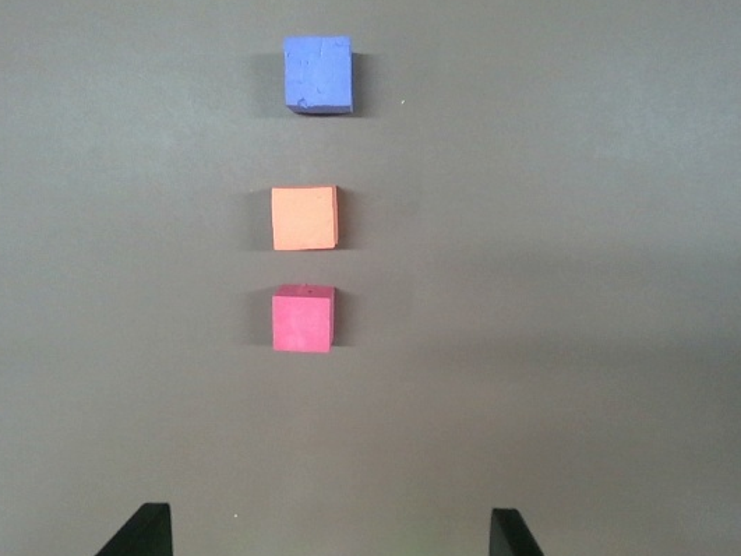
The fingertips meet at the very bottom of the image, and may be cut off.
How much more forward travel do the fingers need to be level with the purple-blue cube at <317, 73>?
35.6 cm
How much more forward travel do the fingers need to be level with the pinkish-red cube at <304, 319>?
39.9 cm
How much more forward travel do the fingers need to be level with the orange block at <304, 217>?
37.6 cm
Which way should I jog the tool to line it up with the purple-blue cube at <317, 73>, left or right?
Left
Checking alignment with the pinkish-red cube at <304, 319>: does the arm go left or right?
Left
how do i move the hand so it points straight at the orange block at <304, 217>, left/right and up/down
Left: 5.0 cm / up: 14.4 cm
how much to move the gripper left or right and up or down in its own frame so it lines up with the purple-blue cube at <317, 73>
Left: 3.5 cm / up: 27.2 cm
